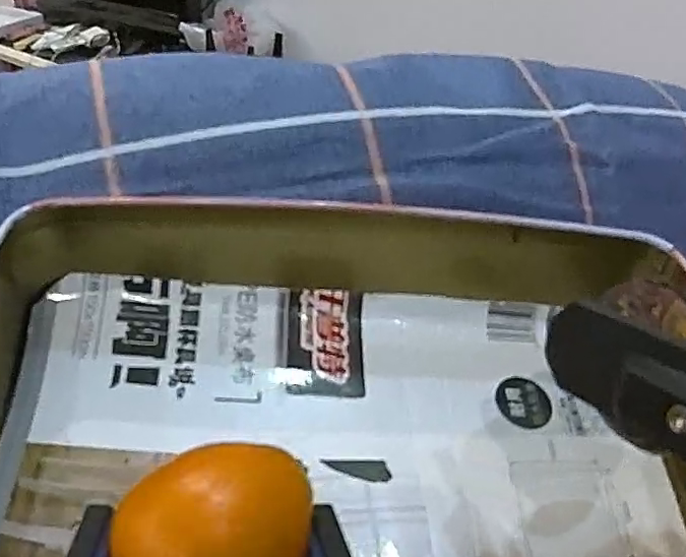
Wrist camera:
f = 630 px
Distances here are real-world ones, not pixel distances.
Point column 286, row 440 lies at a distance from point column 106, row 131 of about 119 mm.
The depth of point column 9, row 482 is 136 mm.
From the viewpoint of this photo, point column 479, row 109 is 236 mm away.
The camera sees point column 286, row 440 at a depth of 161 mm.
